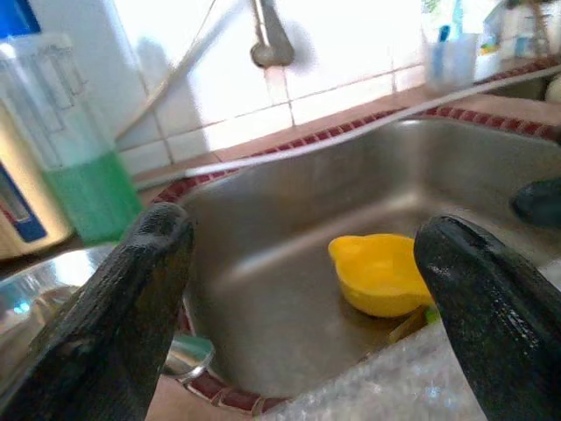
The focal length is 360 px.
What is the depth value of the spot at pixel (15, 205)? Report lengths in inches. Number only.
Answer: 11
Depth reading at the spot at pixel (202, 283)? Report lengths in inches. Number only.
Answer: 17
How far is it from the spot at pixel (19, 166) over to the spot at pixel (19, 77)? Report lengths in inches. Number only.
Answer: 3
